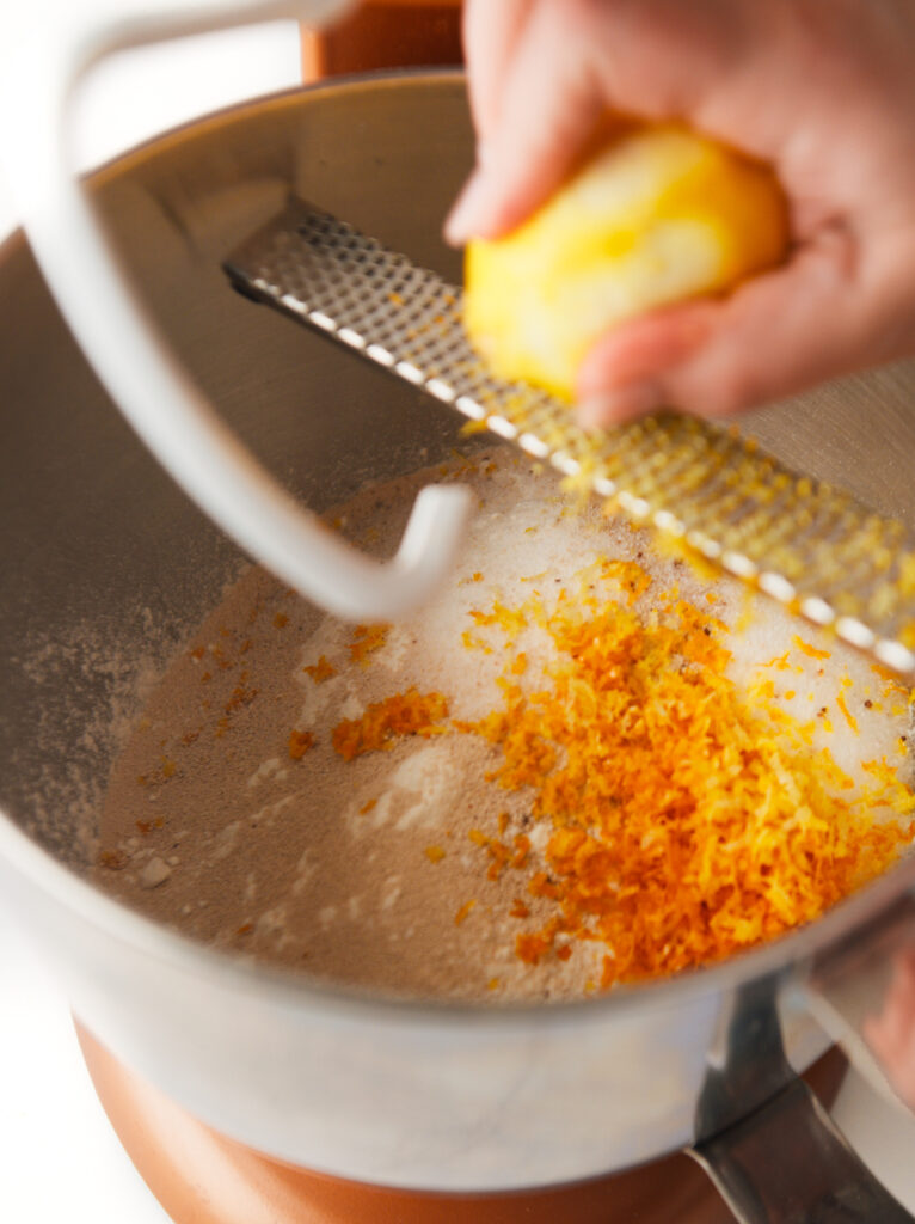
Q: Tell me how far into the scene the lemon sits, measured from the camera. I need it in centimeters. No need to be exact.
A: It's 32 centimetres away.
